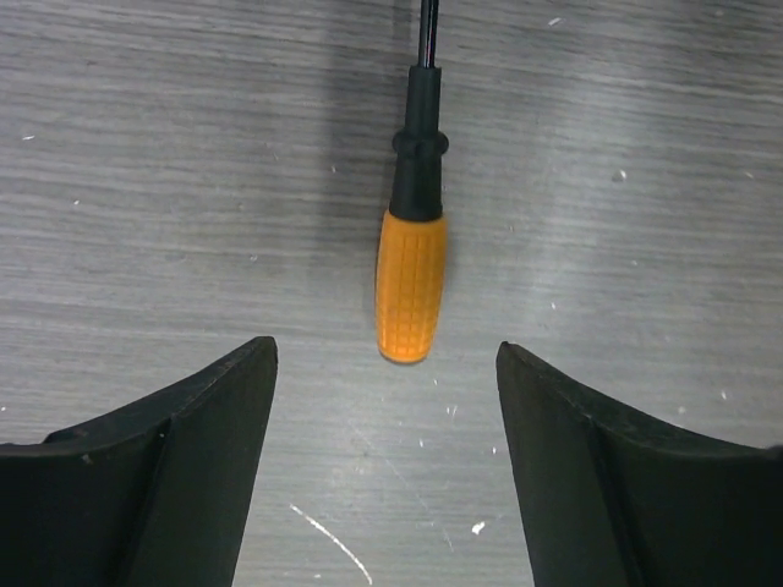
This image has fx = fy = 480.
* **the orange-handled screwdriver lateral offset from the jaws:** Right: 8 millimetres
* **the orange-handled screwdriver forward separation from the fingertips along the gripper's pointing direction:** 21 millimetres
